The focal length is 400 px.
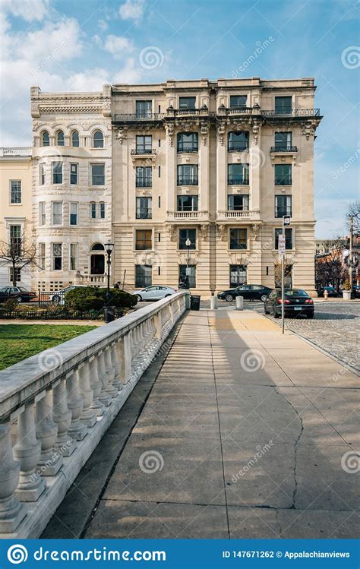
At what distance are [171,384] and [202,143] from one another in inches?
1560

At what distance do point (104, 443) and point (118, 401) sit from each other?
0.93 meters

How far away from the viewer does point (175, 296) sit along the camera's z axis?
16953mm

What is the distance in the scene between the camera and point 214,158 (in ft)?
142

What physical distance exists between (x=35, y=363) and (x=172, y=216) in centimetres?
4014

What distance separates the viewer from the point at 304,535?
9.15 ft

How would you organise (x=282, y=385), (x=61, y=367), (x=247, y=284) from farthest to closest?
(x=247, y=284) > (x=282, y=385) > (x=61, y=367)

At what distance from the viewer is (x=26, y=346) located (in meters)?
10.7

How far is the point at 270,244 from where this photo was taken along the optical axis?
42719 mm

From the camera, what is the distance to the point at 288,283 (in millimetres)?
43656

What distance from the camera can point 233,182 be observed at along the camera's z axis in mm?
42562

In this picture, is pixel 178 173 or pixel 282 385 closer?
pixel 282 385

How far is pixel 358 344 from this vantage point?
1127 cm

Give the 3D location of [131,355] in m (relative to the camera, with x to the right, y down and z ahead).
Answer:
(-0.77, 1.12, 6.30)

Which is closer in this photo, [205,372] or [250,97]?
[205,372]

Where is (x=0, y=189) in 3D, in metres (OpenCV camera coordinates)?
(-19.95, -10.54, 44.78)

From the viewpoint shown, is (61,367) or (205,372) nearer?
(61,367)

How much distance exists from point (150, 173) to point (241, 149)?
10.2 m

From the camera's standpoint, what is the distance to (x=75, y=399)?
3742 mm

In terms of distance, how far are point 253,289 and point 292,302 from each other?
15882 mm

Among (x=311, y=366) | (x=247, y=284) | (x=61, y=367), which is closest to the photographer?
(x=61, y=367)

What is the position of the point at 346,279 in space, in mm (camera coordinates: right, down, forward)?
(32200, -1027, 77875)

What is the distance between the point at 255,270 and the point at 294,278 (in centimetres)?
434
